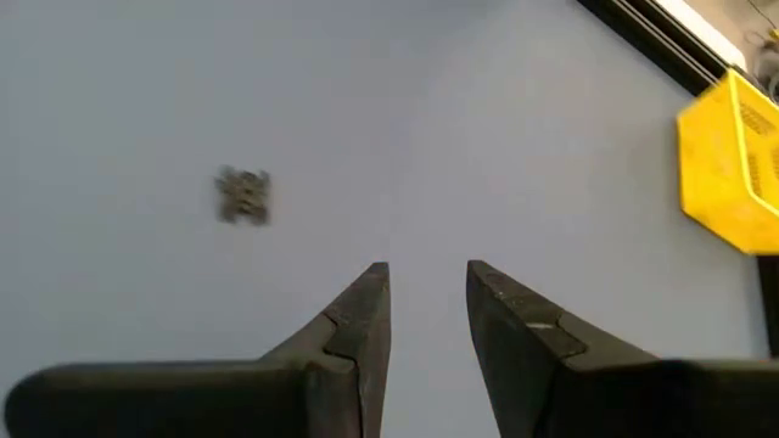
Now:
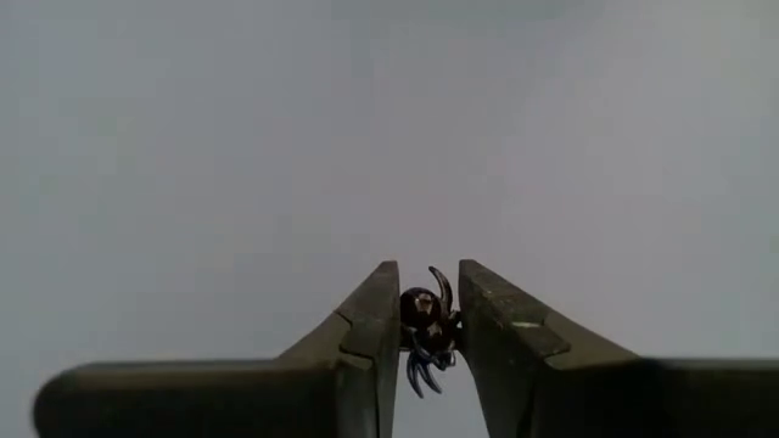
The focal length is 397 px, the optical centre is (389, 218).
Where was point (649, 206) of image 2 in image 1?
[493, 150]
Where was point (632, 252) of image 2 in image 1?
[479, 176]
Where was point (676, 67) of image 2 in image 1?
[519, 71]
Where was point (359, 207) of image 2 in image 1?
[285, 103]
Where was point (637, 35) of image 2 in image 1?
[495, 45]
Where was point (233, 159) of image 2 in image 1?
[185, 47]
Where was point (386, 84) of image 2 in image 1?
[314, 28]
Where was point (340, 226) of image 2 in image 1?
[268, 113]
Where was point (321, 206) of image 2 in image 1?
[255, 96]
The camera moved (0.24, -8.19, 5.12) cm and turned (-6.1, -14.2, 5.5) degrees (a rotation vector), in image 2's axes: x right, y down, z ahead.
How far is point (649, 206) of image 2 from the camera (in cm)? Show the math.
Match in image 1: (493, 150)
Lens distortion: small
Without the rotation = (493, 150) rotated by (6.1, 14.2, -5.5) degrees = (602, 80)
Disparity in y = 80 - 206 = -126 px
Pixels from centre = 80 - 218 = -138 px
Depth = (focal length · move down - pixels from centre · move ahead) / disparity = (397 · (-8.19) - (-138) · 5.12) / (-126) = (-3251.43 - (-706.56)) / (-126) = -2544.87 / (-126) = 20.2 cm
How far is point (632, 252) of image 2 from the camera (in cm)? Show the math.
Match in image 1: (479, 176)
Lens distortion: small
Without the rotation = (479, 176) rotated by (6.1, 14.2, -5.5) degrees = (587, 112)
Disparity in y = 112 - 252 = -140 px
Pixels from centre = 112 - 218 = -106 px
Depth = (focal length · move down - pixels from centre · move ahead) / disparity = (397 · (-8.19) - (-106) · 5.12) / (-140) = (-3251.43 - (-542.72)) / (-140) = -2708.71 / (-140) = 19.3 cm
